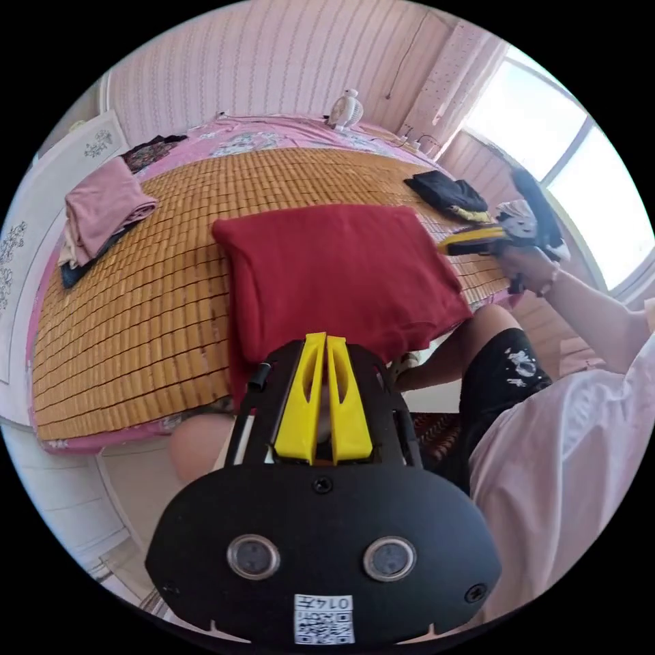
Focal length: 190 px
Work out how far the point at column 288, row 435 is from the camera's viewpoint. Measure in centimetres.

The depth is 6.5cm.

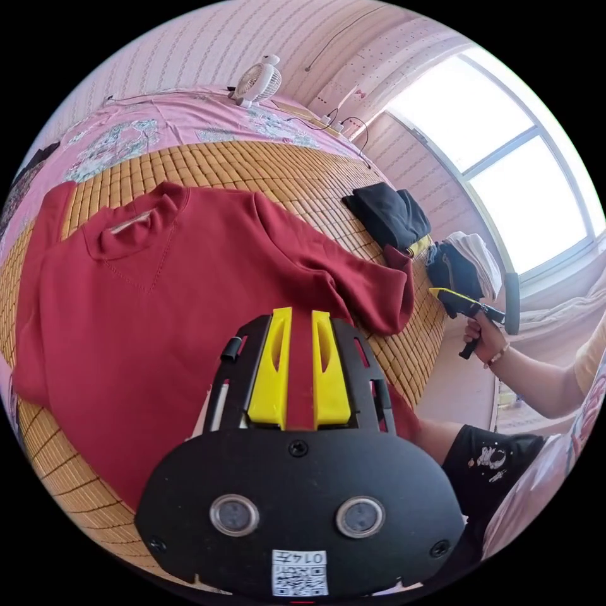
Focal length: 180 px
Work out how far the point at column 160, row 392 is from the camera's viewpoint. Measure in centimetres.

The depth is 13.6cm.

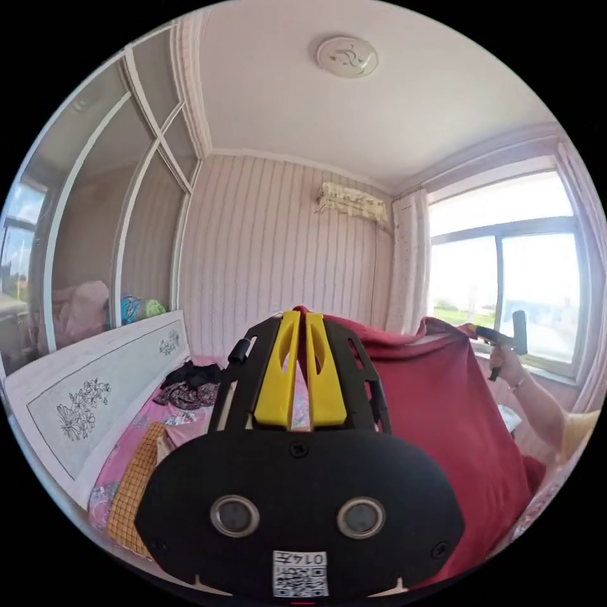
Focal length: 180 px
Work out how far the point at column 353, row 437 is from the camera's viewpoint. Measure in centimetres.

The depth is 4.9cm.

